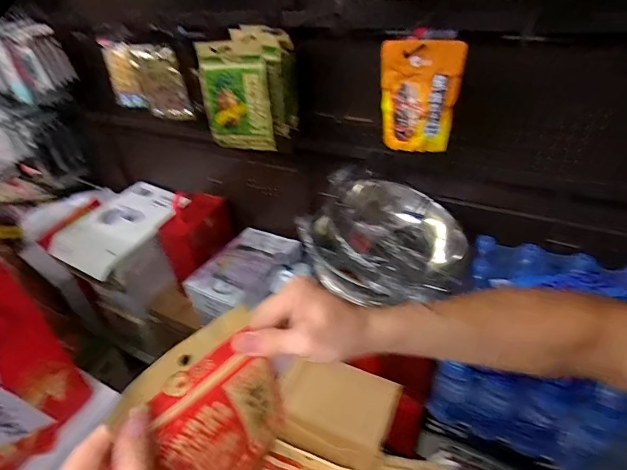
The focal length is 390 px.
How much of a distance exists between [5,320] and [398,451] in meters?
1.26

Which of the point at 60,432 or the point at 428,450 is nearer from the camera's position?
the point at 60,432

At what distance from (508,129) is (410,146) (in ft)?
0.97

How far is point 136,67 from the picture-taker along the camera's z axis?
109.2 cm

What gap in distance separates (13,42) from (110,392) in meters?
1.06

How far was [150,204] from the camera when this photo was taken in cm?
158.8

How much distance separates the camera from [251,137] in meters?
0.93

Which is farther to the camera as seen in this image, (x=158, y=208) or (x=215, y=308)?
(x=158, y=208)

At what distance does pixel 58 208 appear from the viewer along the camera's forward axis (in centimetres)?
168.3

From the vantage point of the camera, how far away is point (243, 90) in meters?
0.86

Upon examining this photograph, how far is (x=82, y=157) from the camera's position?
5.457ft

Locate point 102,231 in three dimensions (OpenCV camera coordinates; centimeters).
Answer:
(-79.6, -1.5, 146.0)

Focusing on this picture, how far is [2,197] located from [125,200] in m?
0.63

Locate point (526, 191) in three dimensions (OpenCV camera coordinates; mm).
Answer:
(539, -110, 981)

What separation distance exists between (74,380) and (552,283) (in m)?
1.05

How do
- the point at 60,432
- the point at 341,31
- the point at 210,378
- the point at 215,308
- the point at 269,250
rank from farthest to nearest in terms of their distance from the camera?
the point at 269,250 > the point at 215,308 > the point at 341,31 > the point at 60,432 > the point at 210,378

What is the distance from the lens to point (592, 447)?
3.072 ft

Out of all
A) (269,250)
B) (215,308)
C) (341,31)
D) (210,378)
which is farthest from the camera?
(269,250)

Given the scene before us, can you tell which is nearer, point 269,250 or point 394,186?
point 394,186

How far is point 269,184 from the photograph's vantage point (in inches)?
56.73

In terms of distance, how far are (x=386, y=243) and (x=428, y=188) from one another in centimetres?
33.2

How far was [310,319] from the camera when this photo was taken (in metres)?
0.33

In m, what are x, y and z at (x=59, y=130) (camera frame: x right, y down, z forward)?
(-1.021, -0.420, 1.563)
